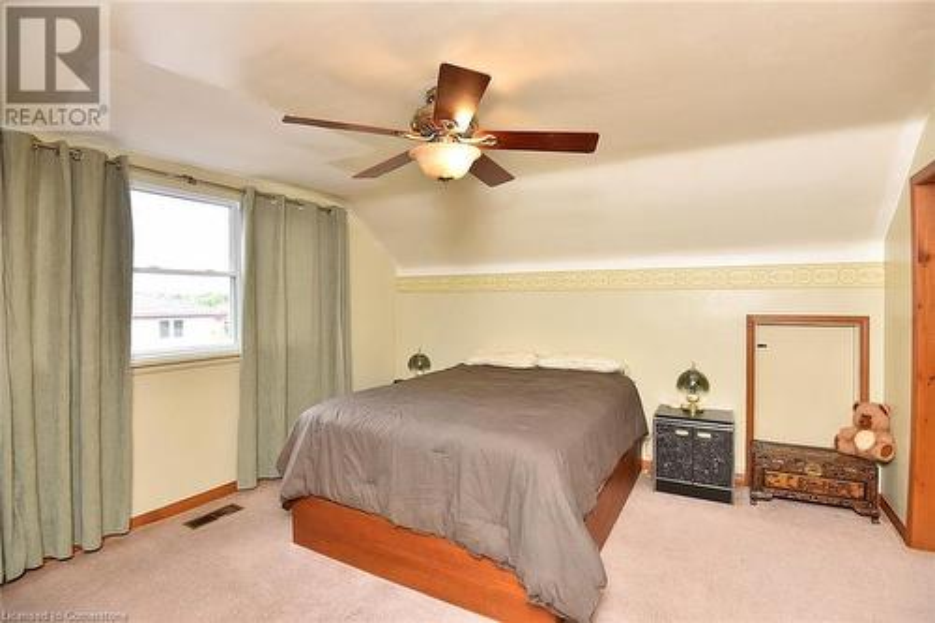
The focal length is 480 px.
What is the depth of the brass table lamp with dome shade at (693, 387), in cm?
362.1
